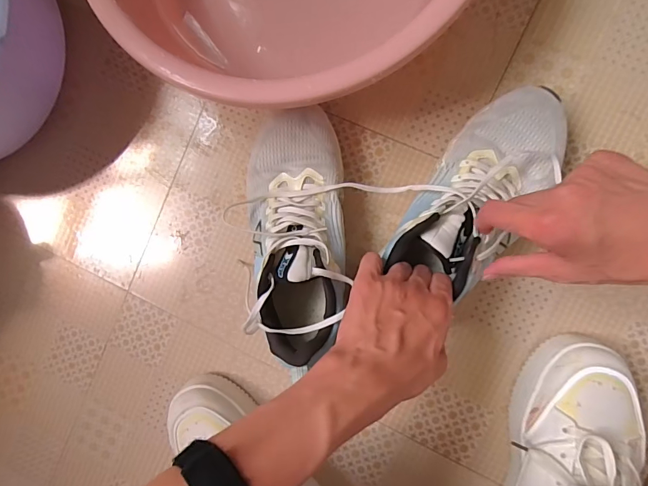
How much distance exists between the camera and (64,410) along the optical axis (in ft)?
1.603

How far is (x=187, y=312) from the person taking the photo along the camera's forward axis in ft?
1.553

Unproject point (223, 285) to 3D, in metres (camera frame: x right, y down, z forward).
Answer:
(-0.123, 0.052, 0.468)

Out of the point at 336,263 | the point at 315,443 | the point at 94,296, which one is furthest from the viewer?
the point at 94,296

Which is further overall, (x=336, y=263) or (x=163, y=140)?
(x=163, y=140)

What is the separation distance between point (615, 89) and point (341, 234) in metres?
0.316

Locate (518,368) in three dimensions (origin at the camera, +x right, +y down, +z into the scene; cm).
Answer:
(20.9, 13.6, 44.0)

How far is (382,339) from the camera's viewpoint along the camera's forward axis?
0.980ft

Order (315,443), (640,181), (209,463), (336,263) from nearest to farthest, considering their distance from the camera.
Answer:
(209,463) < (315,443) < (640,181) < (336,263)

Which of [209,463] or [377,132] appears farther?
[377,132]

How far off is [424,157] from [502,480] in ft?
1.196

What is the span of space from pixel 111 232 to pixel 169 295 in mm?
108

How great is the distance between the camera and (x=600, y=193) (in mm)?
264

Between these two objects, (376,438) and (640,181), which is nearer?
(640,181)

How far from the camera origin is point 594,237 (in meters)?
0.261

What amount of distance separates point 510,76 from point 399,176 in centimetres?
15.2

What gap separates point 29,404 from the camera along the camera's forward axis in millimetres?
503

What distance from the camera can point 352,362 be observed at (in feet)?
0.923

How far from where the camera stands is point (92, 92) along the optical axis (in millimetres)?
462

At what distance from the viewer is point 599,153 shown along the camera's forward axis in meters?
0.282

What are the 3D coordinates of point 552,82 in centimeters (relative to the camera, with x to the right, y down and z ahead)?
(23.5, -16.7, 42.4)

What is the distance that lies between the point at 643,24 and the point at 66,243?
688 millimetres

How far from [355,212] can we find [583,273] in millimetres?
225
